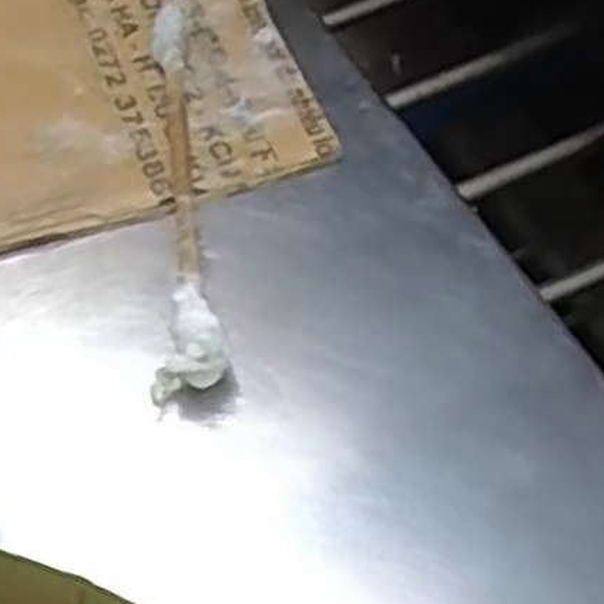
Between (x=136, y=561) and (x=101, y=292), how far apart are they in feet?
0.371

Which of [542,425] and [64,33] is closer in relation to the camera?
[542,425]

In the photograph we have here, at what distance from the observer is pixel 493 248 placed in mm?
470

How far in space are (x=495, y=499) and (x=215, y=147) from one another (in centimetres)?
18.9

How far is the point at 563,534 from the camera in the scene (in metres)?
0.402

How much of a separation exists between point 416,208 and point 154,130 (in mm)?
117

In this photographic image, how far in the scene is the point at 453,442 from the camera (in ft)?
1.379

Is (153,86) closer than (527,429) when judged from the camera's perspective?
No

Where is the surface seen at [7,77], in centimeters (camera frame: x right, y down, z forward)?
(-13.2, -10.1, 50.2)

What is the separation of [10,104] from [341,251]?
0.528ft

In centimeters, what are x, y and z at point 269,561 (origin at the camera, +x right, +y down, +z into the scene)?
(-1.1, 9.2, 39.8)

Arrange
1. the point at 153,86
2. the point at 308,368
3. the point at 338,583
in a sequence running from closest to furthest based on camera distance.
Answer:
1. the point at 338,583
2. the point at 308,368
3. the point at 153,86

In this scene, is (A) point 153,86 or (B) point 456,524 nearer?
(B) point 456,524

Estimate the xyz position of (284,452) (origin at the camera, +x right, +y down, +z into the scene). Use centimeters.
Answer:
(-0.7, 5.5, 41.6)

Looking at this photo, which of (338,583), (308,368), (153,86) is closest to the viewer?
(338,583)

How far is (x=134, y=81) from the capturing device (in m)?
0.505

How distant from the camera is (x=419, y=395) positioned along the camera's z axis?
0.429 m

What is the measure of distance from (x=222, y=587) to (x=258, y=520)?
27mm

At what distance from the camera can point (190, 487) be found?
0.413 m

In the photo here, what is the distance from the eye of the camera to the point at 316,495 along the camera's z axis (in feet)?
1.338

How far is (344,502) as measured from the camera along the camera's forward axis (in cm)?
40.7

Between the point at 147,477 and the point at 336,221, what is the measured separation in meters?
0.135

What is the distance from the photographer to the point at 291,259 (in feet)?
1.514
